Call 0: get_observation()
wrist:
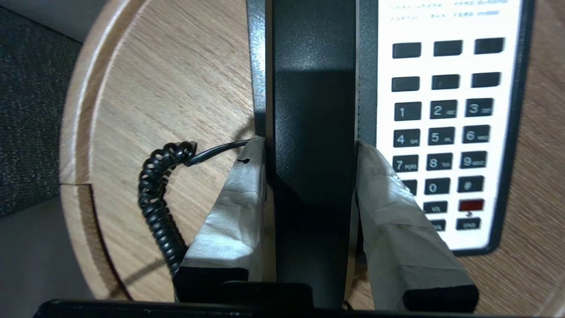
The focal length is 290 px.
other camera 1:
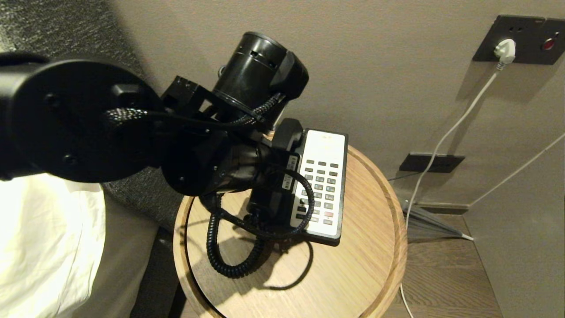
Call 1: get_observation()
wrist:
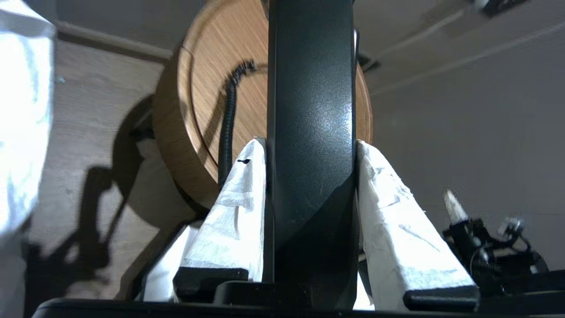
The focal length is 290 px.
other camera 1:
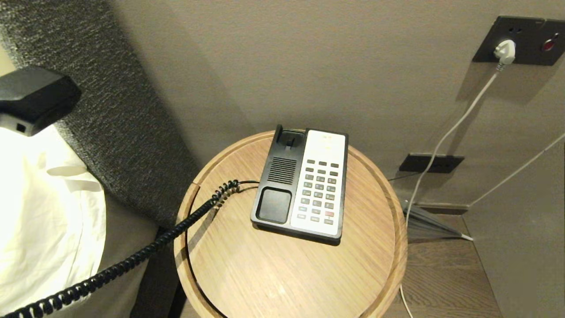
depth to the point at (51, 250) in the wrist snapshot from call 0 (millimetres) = 426
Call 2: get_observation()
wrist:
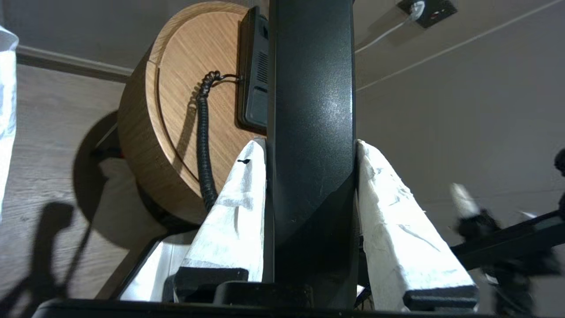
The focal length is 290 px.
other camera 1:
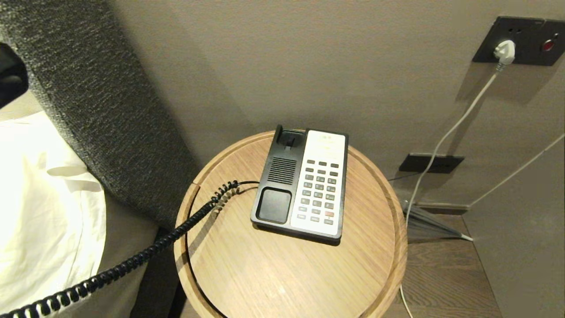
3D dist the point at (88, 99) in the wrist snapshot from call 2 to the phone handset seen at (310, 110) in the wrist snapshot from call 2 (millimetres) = 936
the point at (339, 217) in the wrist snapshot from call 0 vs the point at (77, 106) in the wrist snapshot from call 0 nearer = point at (339, 217) in the wrist snapshot from call 0
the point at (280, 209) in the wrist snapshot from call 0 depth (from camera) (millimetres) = 136
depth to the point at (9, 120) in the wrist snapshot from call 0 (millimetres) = 362
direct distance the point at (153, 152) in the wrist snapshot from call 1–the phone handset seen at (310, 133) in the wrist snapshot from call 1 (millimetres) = 892
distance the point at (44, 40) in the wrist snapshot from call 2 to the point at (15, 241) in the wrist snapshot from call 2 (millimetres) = 484
